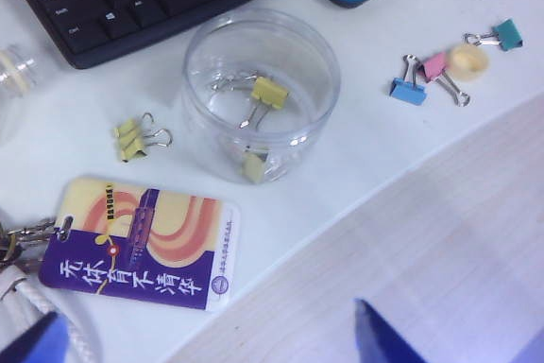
If I draw an arrow from the gripper to the blue clip located at column 406, row 92, does it point left or right? right
Gripper shoves the blue clip located at column 406, row 92 sideways, camera view: which way does it go, left or right? right
